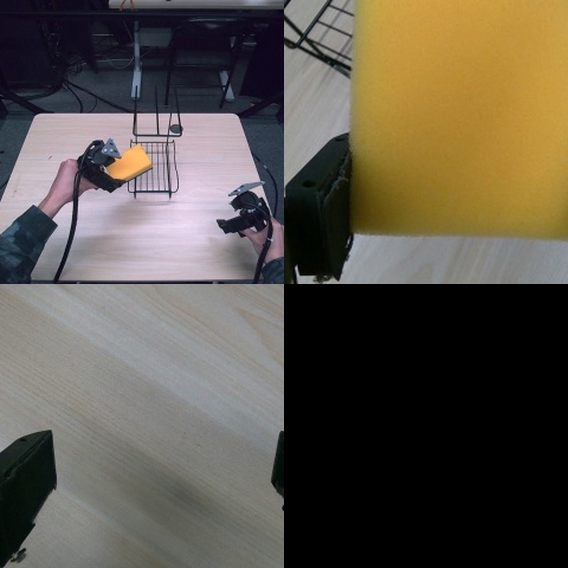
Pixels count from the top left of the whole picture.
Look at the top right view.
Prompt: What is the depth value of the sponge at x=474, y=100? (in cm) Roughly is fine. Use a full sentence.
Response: The camera sees the sponge at x=474, y=100 at a depth of 8 cm.

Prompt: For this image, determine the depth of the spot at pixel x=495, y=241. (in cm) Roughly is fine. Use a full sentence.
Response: The z-distance from the camera to the spot at pixel x=495, y=241 is 22 cm.

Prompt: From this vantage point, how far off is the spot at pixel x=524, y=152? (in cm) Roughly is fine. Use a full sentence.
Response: The distance from the camera to the spot at pixel x=524, y=152 is 8 cm.

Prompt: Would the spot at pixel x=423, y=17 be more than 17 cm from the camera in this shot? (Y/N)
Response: N

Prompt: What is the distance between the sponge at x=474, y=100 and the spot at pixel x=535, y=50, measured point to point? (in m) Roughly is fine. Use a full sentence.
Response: The real-world distance between the sponge at x=474, y=100 and the spot at pixel x=535, y=50 is approximately 0.02 m.

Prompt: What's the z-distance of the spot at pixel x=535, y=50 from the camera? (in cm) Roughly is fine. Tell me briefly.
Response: The spot at pixel x=535, y=50 sits 8 cm from the camera.

